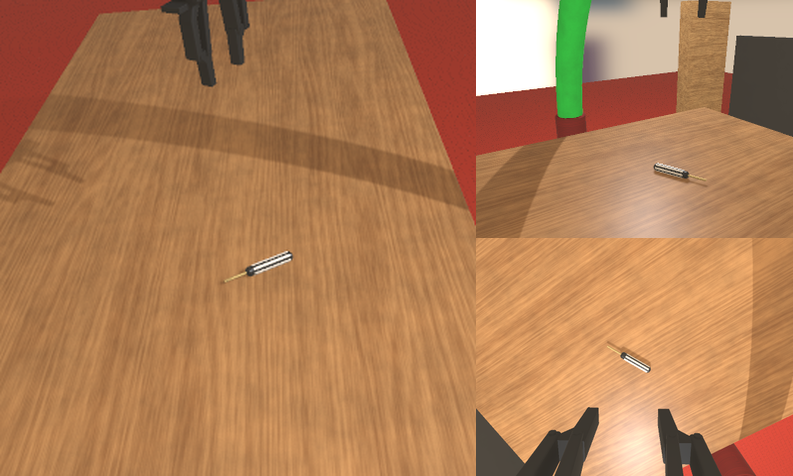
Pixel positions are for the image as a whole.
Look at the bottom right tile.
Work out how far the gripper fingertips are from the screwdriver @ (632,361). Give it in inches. 10.8
